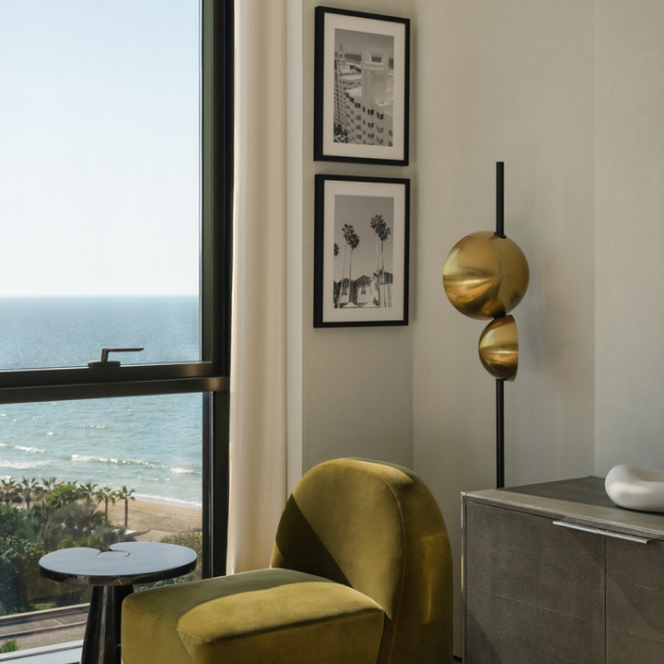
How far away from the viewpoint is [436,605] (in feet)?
6.98

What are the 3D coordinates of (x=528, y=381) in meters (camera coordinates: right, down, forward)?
(0.64, 0.16, 2.61)

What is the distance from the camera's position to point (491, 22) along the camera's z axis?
2.73 meters

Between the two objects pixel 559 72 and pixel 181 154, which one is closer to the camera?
pixel 559 72

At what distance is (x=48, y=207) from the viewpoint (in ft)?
8.98

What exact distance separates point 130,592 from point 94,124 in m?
1.59

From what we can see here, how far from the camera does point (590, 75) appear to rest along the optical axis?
2361 mm

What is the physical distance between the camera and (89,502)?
9.13ft

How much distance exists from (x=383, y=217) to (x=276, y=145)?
1.57 ft

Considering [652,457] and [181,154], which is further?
[181,154]

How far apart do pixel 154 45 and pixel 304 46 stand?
0.56 metres

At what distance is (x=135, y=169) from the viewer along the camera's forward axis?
9.45 feet

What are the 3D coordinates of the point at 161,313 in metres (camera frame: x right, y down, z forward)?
(-0.63, -0.07, 2.95)

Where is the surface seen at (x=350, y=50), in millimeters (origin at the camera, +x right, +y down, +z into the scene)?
(68, -1028, 2904)

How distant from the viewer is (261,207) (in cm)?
293

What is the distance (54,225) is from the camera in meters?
2.75

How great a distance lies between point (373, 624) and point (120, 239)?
1611 mm

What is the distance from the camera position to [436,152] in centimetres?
298

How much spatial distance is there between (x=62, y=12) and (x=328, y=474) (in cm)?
183

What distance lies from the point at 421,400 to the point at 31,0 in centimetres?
199

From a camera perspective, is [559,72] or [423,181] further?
[423,181]
